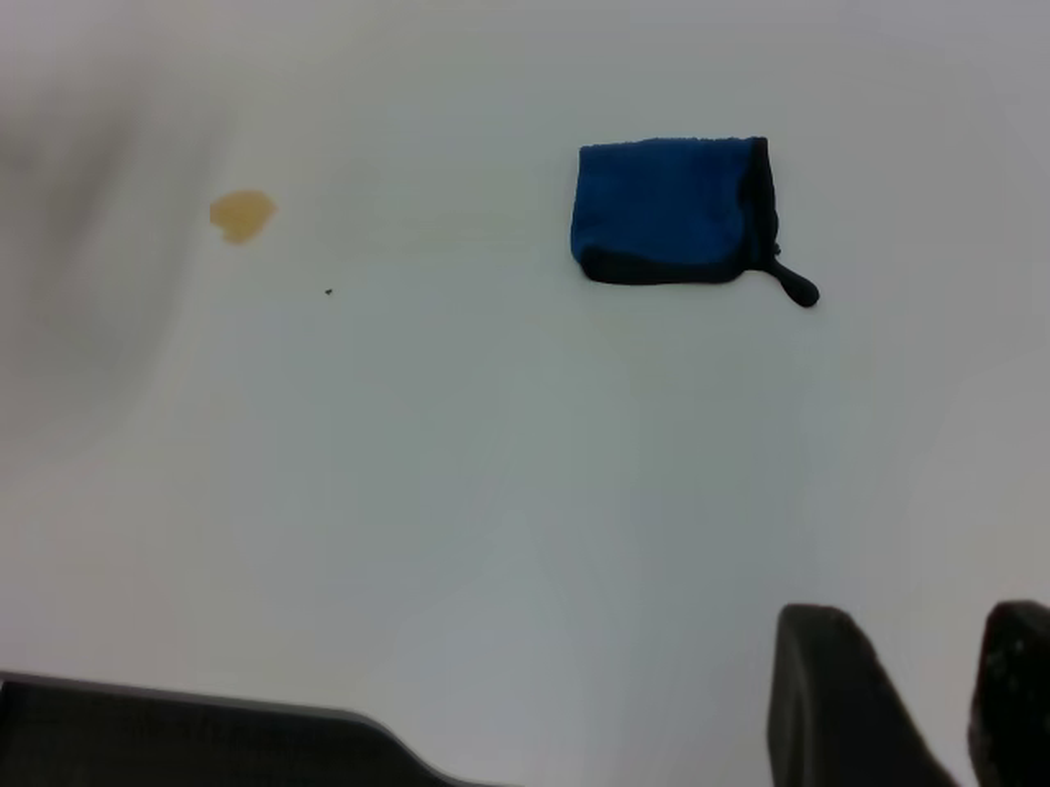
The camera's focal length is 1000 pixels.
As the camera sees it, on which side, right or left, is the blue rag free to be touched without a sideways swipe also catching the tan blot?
right
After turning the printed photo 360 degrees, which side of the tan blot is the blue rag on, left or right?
right
